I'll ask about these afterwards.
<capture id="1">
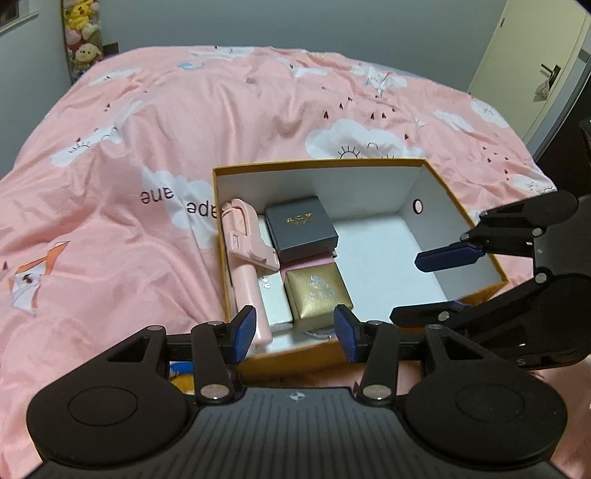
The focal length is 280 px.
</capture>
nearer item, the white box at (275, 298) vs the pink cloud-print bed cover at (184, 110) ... The white box
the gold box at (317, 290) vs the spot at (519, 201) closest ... The spot at (519, 201)
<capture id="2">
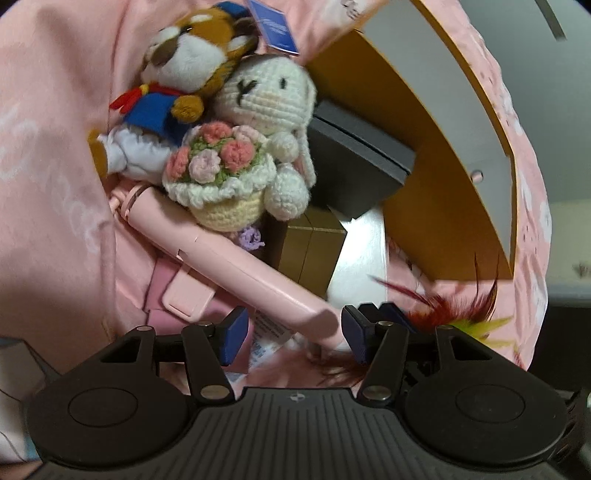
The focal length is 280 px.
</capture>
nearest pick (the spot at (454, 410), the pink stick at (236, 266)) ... The spot at (454, 410)
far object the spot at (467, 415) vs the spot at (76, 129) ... The spot at (76, 129)
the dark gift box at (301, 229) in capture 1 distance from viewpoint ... 33.2 centimeters
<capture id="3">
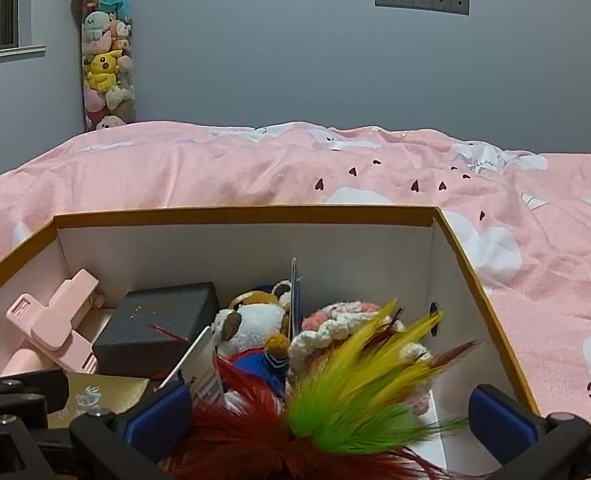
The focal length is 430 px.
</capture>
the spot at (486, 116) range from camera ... 182.5 centimeters
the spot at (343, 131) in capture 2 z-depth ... 15.5 centimeters
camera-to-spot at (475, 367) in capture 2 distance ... 6.0 centimeters
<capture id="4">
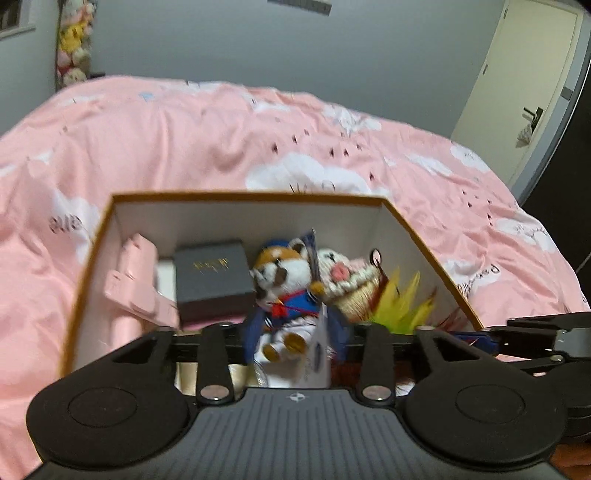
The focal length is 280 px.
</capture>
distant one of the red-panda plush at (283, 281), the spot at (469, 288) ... The spot at (469, 288)
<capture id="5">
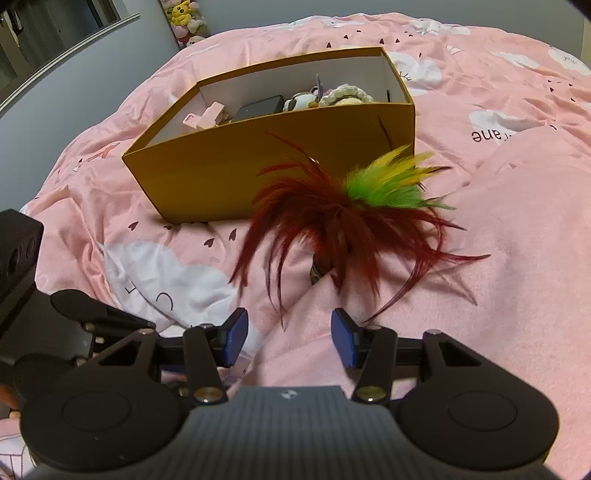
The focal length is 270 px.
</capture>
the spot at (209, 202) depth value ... 29.3 centimeters
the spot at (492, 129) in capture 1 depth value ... 75.6 centimeters
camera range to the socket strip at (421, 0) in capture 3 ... 169.5 centimeters
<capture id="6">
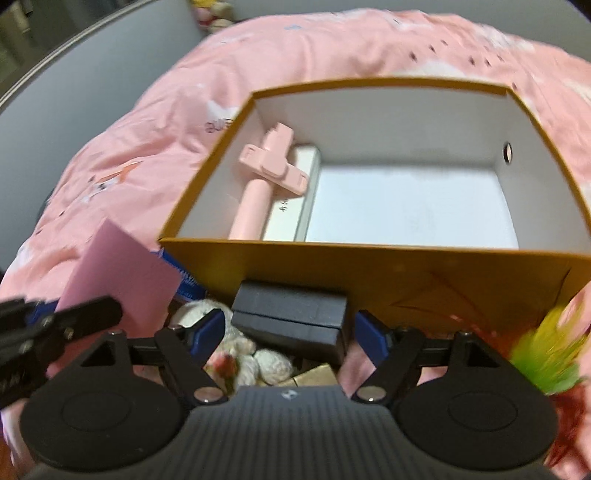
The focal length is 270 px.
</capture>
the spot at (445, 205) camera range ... 26.5 centimeters
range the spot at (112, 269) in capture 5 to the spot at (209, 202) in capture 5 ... 14.6 centimeters
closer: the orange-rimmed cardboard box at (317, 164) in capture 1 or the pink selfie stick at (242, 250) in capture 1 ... The pink selfie stick
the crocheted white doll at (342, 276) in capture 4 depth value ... 25.0 centimeters
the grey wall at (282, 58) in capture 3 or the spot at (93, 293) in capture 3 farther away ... The grey wall at (282, 58) in capture 3
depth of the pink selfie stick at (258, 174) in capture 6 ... 26.8 centimeters
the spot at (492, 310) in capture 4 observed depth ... 30.1 centimeters
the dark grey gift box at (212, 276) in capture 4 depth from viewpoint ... 24.7 centimeters
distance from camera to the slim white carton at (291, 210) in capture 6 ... 27.5 centimeters
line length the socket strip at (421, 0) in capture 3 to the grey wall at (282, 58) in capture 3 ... 69.1 centimeters
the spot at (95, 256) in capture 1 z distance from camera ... 27.6 centimeters
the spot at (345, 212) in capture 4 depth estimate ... 30.3 centimeters
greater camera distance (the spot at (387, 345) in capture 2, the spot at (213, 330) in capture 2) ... The spot at (213, 330) in capture 2
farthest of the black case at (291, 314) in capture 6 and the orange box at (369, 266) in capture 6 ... The black case
